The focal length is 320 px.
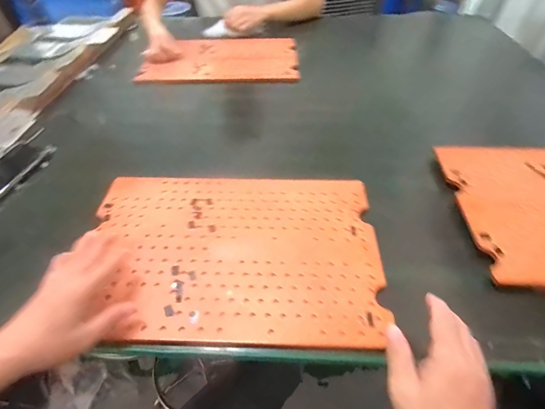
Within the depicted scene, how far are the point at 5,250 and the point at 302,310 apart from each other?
0.440 meters

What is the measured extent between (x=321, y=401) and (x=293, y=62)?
1106mm

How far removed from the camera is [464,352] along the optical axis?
0.274m

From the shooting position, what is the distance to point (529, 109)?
1652 mm

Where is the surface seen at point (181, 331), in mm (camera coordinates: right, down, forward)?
(-109, 153, 380)

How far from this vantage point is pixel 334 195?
0.527 m

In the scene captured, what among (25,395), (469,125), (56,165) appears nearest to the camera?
(56,165)

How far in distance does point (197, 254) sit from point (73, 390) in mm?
831

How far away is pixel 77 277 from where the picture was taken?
356mm

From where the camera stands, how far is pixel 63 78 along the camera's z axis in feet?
2.726

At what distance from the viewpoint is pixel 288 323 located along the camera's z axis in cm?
38.2

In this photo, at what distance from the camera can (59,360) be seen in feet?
1.066

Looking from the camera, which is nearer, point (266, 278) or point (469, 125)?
point (266, 278)

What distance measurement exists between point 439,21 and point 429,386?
8.672 ft

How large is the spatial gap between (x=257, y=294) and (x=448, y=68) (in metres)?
2.376

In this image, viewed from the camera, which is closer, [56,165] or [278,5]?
[56,165]

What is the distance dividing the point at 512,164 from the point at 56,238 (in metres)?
0.766

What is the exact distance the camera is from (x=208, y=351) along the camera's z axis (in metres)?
0.367

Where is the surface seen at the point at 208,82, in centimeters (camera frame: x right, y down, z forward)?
(-16.3, -31.0, 79.9)

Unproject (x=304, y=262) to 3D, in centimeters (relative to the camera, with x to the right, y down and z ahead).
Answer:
(4.4, 8.1, 43.9)

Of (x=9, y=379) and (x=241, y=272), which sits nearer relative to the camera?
(x=9, y=379)

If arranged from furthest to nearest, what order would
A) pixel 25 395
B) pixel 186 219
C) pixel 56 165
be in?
1. pixel 25 395
2. pixel 56 165
3. pixel 186 219

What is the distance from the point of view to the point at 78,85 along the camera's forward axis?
854 millimetres
